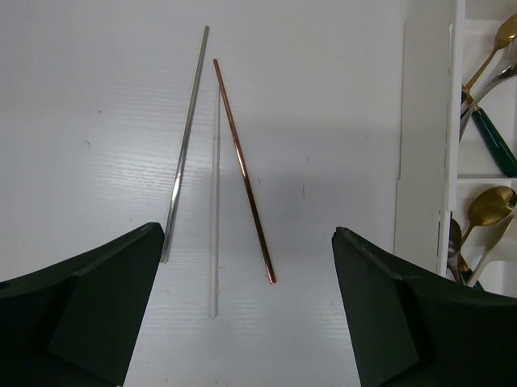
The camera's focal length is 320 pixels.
Hey, can you tell whether the gripper is left or right of the silver chopstick at column 171, row 219 in this picture? Answer: right
Would shifting the thin brown chopstick at column 218, row 70 to the right be the way to align it with the stationary gripper? Answer: yes
In this photo, which way must the silver chopstick at column 171, row 219 travel vertically to reach the thin brown chopstick at column 218, row 70: up or down? Answer: up
